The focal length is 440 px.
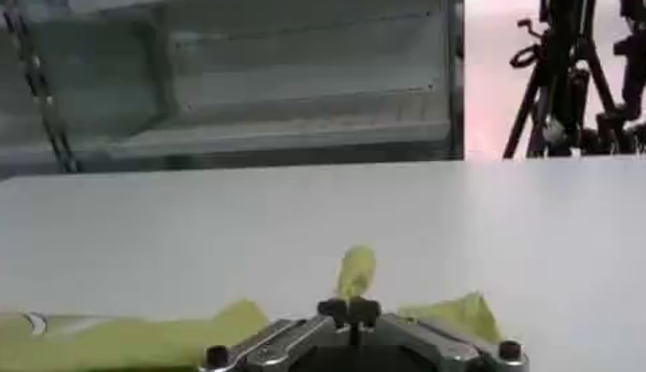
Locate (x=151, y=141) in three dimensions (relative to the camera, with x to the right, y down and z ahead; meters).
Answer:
(-0.450, -0.115, 1.170)

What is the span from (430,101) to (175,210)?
814 millimetres

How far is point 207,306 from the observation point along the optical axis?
32.2 cm

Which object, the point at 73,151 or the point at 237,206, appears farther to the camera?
the point at 73,151

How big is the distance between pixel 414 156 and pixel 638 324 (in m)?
1.081

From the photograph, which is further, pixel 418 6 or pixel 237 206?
pixel 418 6

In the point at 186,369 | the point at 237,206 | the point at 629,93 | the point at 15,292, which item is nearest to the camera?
the point at 186,369

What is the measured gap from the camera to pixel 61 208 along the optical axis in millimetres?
572

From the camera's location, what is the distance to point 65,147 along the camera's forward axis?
1083 millimetres

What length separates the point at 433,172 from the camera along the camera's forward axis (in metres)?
0.514

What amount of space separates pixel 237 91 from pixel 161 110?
0.254 metres

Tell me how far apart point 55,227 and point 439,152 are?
1.029 m

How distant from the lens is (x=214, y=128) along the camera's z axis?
1200mm

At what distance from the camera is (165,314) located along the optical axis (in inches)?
12.55

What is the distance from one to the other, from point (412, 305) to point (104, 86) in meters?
1.180

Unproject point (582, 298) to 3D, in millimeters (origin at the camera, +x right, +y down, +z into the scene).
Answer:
(167, 73, 272)

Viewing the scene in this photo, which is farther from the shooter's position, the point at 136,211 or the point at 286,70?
the point at 286,70

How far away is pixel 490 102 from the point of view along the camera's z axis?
1244mm

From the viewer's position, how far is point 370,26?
1.252m

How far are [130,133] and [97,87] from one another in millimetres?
152

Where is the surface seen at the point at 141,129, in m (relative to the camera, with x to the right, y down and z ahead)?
(-0.529, -0.163, 1.304)

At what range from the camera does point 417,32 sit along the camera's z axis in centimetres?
123.0

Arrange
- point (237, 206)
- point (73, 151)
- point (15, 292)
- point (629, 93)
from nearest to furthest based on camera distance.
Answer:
point (15, 292) → point (237, 206) → point (629, 93) → point (73, 151)
